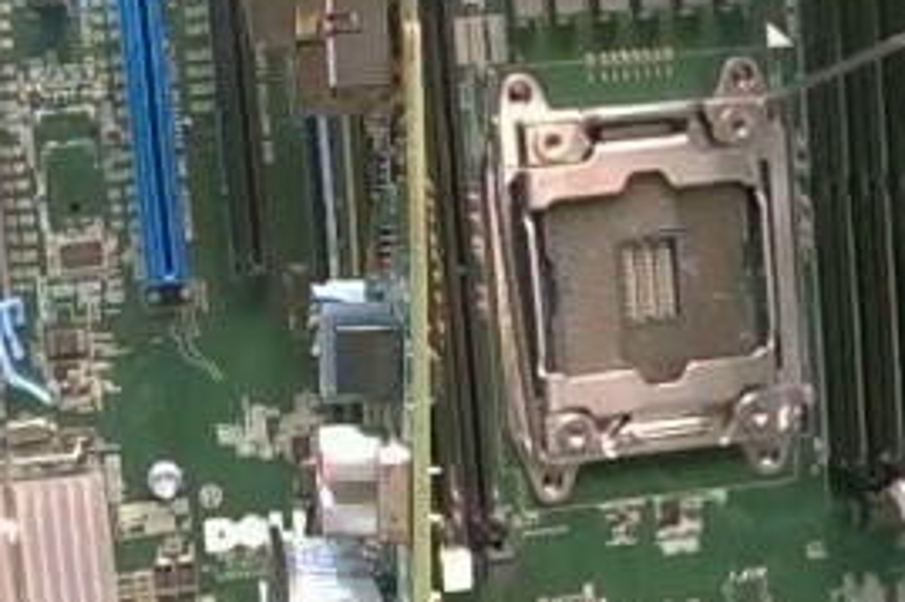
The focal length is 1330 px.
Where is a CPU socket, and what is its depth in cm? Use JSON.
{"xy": [644, 237], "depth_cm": 32.0}
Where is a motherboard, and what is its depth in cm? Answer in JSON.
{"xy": [55, 270], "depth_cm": 30.8}
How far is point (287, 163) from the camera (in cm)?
30.9
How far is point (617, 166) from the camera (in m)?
0.314
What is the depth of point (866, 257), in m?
0.326
